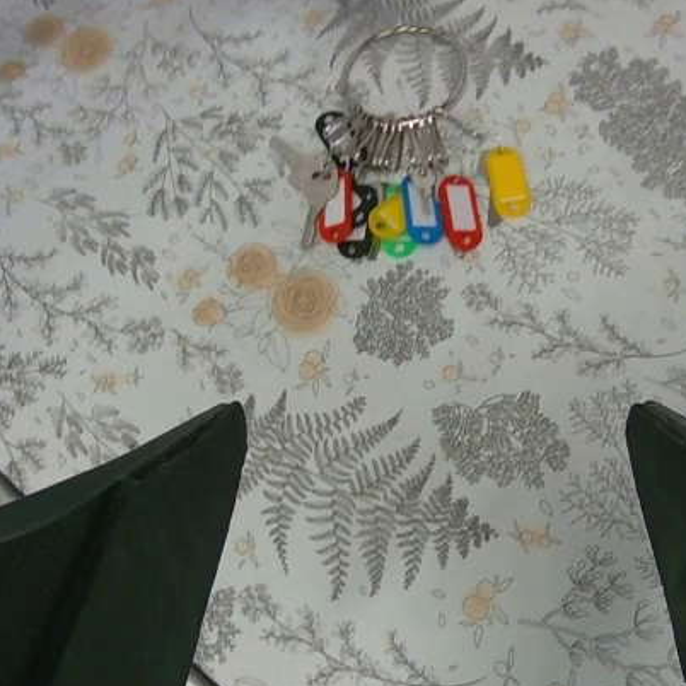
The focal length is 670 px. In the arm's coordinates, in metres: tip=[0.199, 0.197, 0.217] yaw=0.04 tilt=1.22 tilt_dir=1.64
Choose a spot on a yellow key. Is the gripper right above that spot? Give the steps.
Yellow key: pixel (509, 186)
Where the gripper would land: (476, 506)
Gap right in the image ≈ 0.022 m
Gap up in the image ≈ 0.185 m
Image right, in the arm's axes = (cos(yaw), sin(yaw)) = (cos(0.04), sin(0.04)) = (0.999, 0.040)
Image up, in the arm's axes = (-sin(yaw), cos(yaw)) = (-0.040, 0.999)
Move = gap right × image right + gap up × image up = 0.022 × (0.999, 0.040) + 0.185 × (-0.040, 0.999) = (0.015, 0.186) m
Target = tip + move = (0.199, 0.197) + (0.015, 0.186) = (0.214, 0.383) m
Length of the move = √(0.015² + 0.186²) = 0.187 m
Lined up (within 0.02 m)? 0.187 ≥ 0.02, so no
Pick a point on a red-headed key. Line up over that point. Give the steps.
Red-headed key: pixel (459, 203)
Where the gripper would land: (476, 506)
Gap right in the image ≈ -0.007 m
Gap up in the image ≈ 0.174 m
Image right, in the arm's axes = (cos(yaw), sin(yaw)) = (cos(0.04), sin(0.04)) = (0.999, 0.040)
Image up, in the arm's axes = (-sin(yaw), cos(yaw)) = (-0.040, 0.999)
Move = gap right × image right + gap up × image up = -0.007 × (0.999, 0.040) + 0.174 × (-0.040, 0.999) = (-0.014, 0.174) m
Target = tip + move = (0.199, 0.197) + (-0.014, 0.174) = (0.185, 0.371) m
Length of the move = √((-0.014)² + 0.174²) = 0.175 m
Lined up before moving (within 0.02 m)? 0.175 ≥ 0.02, so no
